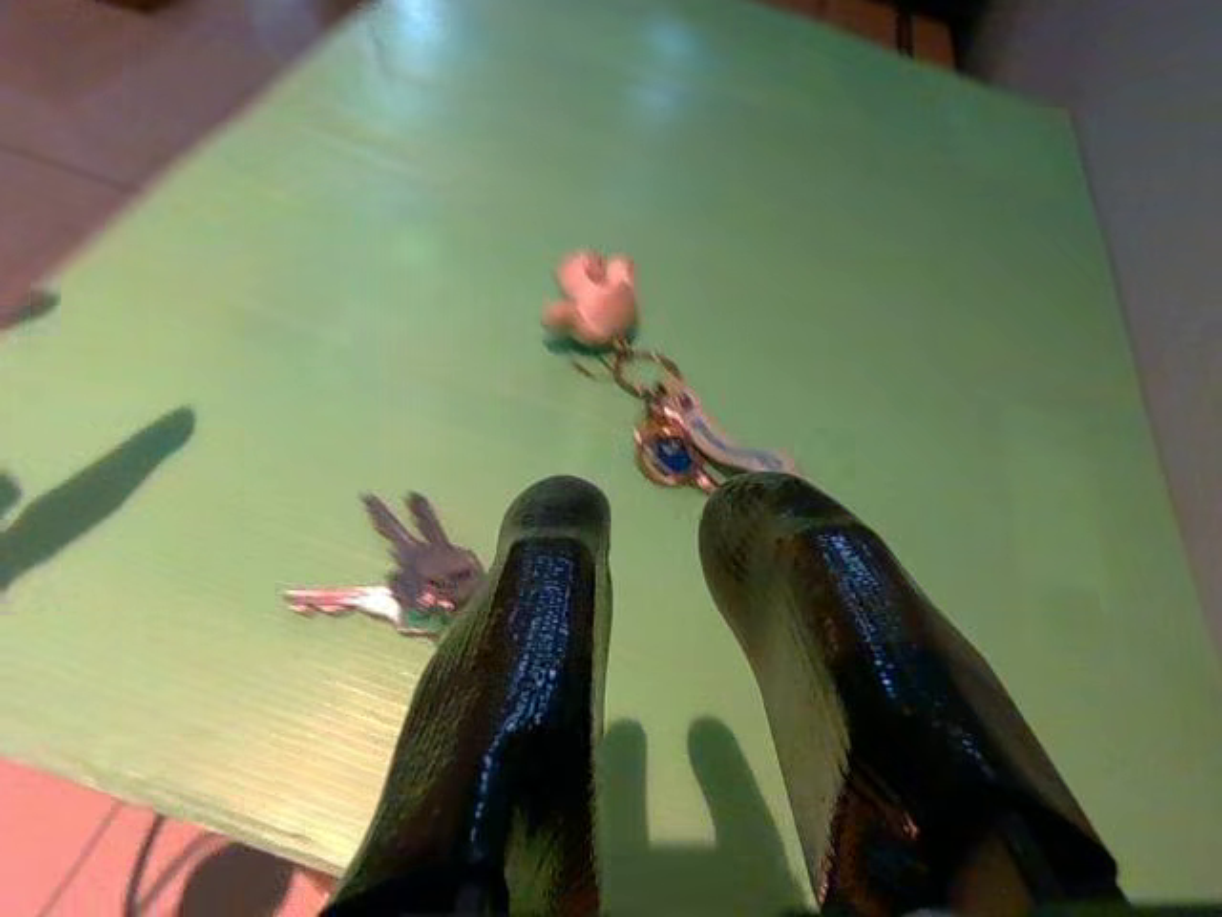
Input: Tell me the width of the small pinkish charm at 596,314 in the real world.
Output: My estimate is 0.031 m.
